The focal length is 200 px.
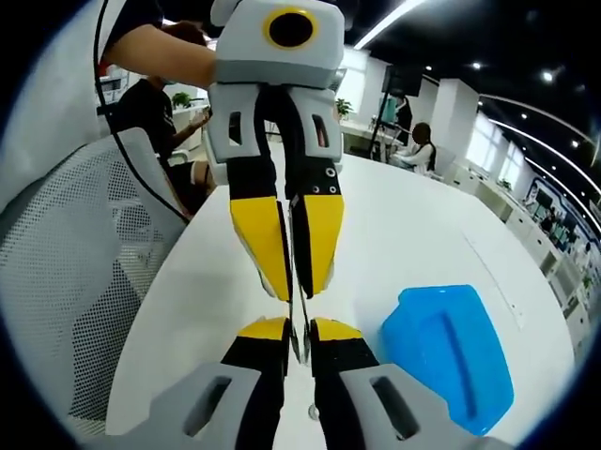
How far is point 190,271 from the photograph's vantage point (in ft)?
0.624

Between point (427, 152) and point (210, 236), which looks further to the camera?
point (427, 152)

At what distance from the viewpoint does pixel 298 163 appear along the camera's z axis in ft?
0.310

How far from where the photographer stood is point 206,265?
0.664 feet

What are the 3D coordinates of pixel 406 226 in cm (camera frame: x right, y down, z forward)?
(20.3, -0.7, 35.3)

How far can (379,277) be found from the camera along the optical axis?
0.233 metres

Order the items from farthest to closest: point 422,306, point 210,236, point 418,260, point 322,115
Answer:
point 418,260
point 210,236
point 422,306
point 322,115

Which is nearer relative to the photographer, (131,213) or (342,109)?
(131,213)

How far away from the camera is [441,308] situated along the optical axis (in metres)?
0.182

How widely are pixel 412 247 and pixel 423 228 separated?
95 millimetres

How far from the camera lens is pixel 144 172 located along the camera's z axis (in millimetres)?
185

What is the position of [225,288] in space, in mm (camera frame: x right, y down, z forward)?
(-78, 59, 185)

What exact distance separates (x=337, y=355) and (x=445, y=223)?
0.492 m

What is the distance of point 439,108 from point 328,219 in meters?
4.737

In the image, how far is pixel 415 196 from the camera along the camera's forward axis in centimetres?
51.0

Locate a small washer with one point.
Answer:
(312,411)

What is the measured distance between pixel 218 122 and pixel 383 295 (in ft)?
0.754

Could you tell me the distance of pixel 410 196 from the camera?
0.497 m
